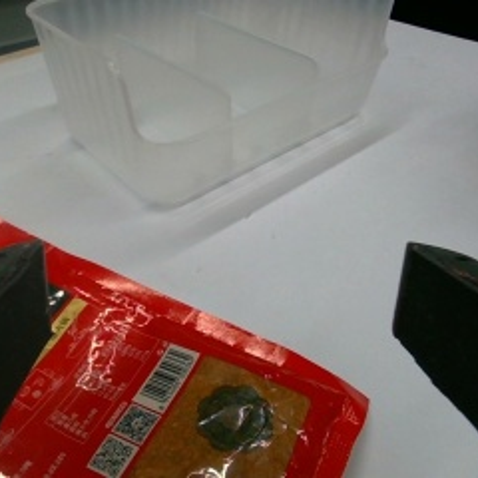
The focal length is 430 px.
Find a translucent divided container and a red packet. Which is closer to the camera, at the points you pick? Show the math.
Translucent divided container: at (200, 84), depth ~ 25.8 cm
Red packet: at (162, 395), depth ~ 17.4 cm
Compare the depths: 17.4 < 25.8
Closer to the camera: red packet
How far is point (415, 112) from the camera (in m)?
0.36
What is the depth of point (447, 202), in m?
0.28
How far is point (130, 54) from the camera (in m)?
0.31
